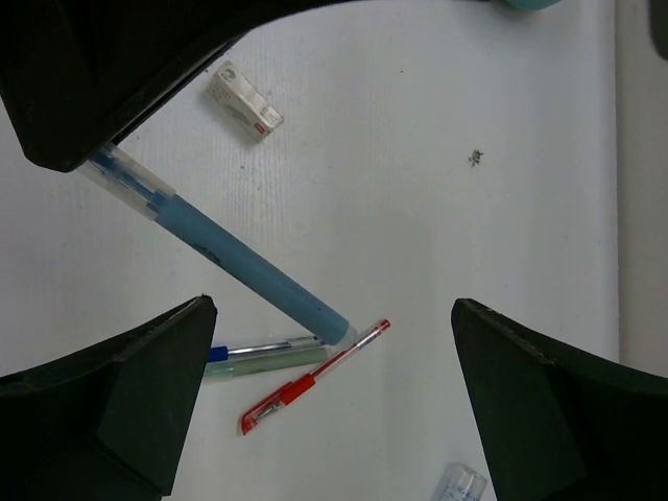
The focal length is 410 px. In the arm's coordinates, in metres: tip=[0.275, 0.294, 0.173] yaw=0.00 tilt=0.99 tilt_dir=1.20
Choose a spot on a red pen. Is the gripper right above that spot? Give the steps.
Red pen: pixel (293, 390)
Where the gripper would land: (329, 306)
Error right in the image ≈ 0.055 m (measured parallel to the ground, though from here the point appears left of the landing spot)
Error up in the image ≈ -0.082 m
Image right, in the arm's axes = (cos(yaw), sin(yaw)) = (cos(0.00), sin(0.00)) = (1.000, 0.000)
Image up, in the arm's axes = (-sin(yaw), cos(yaw)) = (0.000, 1.000)
Move = error right × image right + error up × image up = 0.055 × (1.000, 0.000) + (-0.082) × (0.000, 1.000) = (0.055, -0.082) m
Target = tip + move = (0.275, 0.294) + (0.055, -0.082) = (0.330, 0.212) m
Length of the move = √(0.055² + (-0.082)²) = 0.099 m
Lined up (within 0.02 m)? 0.099 ≥ 0.02, so no
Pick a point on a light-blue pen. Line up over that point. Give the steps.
Light-blue pen: pixel (112, 167)
Where the gripper would land: (329, 306)
Error right in the image ≈ -0.071 m
Error up in the image ≈ 0.044 m
Image right, in the arm's axes = (cos(yaw), sin(yaw)) = (cos(0.00), sin(0.00)) = (1.000, 0.000)
Image up, in the arm's axes = (-sin(yaw), cos(yaw)) = (0.000, 1.000)
Move = error right × image right + error up × image up = -0.071 × (1.000, 0.000) + 0.044 × (0.000, 1.000) = (-0.071, 0.044) m
Target = tip + move = (0.275, 0.294) + (-0.071, 0.044) = (0.204, 0.338) m
Length of the move = √((-0.071)² + 0.044²) = 0.084 m
Lined up to begin with (within 0.02 m)? 0.084 ≥ 0.02, so no
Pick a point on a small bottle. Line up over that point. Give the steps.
Small bottle: pixel (462, 484)
Where the gripper would land: (329, 306)
Error right in the image ≈ 0.217 m
Error up in the image ≈ -0.189 m
Image right, in the arm's axes = (cos(yaw), sin(yaw)) = (cos(0.00), sin(0.00)) = (1.000, 0.000)
Image up, in the arm's axes = (-sin(yaw), cos(yaw)) = (0.000, 1.000)
Move = error right × image right + error up × image up = 0.217 × (1.000, 0.000) + (-0.189) × (0.000, 1.000) = (0.217, -0.189) m
Target = tip + move = (0.275, 0.294) + (0.217, -0.189) = (0.492, 0.105) m
Length of the move = √(0.217² + (-0.189)²) = 0.288 m
Lined up to begin with (within 0.02 m)? 0.288 ≥ 0.02, so no
